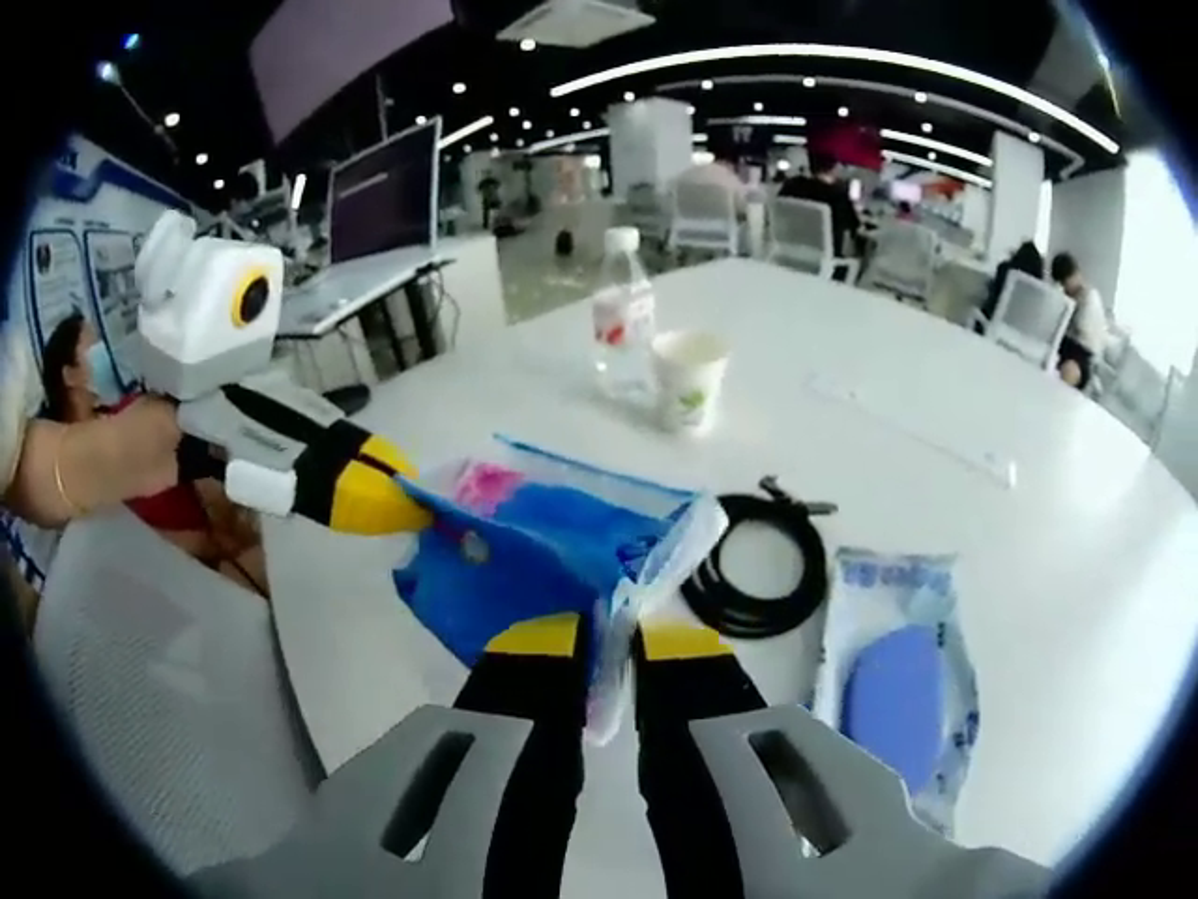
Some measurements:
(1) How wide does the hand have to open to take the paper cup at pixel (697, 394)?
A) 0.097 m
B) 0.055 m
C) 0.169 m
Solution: B
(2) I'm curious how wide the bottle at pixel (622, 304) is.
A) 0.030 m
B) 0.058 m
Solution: B
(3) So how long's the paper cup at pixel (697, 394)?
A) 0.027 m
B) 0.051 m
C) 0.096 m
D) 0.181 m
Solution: C
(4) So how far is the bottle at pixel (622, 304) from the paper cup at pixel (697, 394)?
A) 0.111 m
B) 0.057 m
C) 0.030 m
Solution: A
